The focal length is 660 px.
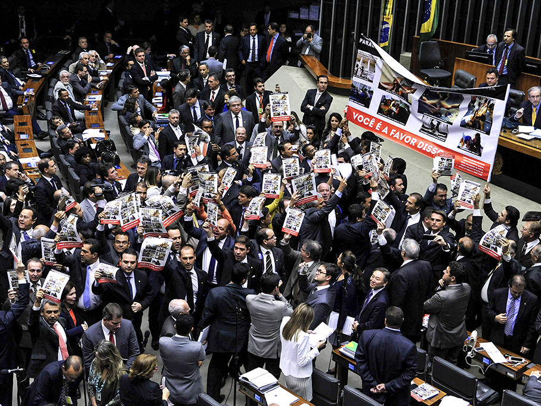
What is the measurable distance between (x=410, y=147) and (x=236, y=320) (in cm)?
416

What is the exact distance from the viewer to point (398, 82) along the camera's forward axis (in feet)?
30.7

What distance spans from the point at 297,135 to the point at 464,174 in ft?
8.91

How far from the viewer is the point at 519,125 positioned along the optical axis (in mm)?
10266

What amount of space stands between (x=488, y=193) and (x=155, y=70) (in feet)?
27.4

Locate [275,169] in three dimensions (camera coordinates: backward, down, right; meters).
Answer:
(-9.45, -0.49, 0.07)

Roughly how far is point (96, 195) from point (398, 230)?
12.6 feet

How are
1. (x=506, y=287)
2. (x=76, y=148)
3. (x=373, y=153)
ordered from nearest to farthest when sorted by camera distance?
1. (x=506, y=287)
2. (x=373, y=153)
3. (x=76, y=148)

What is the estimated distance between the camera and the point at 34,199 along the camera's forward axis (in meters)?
8.84

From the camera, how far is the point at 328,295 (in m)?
6.65

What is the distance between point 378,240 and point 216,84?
5264mm

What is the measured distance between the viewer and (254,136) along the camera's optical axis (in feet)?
34.4

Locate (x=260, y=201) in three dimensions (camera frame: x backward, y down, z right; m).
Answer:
(-7.88, -0.02, -0.12)

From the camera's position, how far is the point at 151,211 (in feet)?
23.5

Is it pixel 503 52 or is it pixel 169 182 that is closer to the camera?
pixel 169 182

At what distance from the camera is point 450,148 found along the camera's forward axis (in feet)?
29.3

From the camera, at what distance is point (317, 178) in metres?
9.08

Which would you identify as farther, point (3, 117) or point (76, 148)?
point (3, 117)

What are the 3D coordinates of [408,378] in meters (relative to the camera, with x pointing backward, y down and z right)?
(-5.72, 1.51, 1.19)

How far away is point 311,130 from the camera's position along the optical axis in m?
10.0

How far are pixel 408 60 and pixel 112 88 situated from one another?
7.03 metres

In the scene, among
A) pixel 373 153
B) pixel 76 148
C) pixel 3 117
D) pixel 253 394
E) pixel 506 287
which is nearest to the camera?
pixel 253 394
